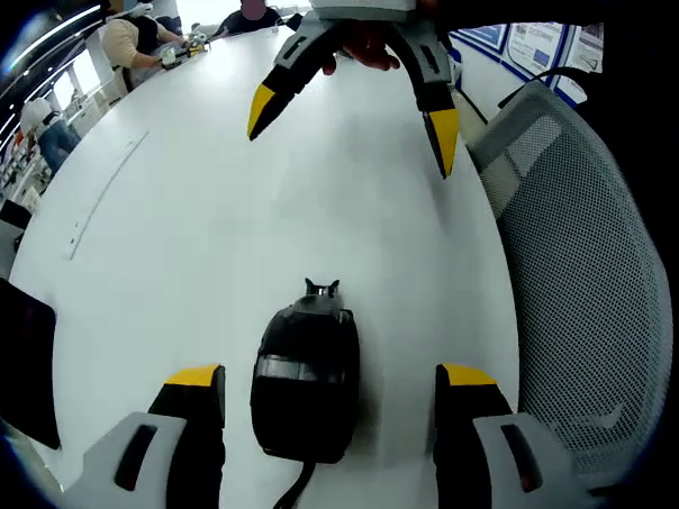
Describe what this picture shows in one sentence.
A fisheye view from a gripper shows a small black device with a cord on a white table, with another yellow-tipped gripper across from it, a grey mesh chair to the right and people in the background.

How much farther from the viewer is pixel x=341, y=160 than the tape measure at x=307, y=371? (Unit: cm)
Looks like 18.7 cm.

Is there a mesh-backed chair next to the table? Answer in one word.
Yes

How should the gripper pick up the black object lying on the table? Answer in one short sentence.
Close the fingers gently on the left and right sides of its body, keeping clear of the cord.

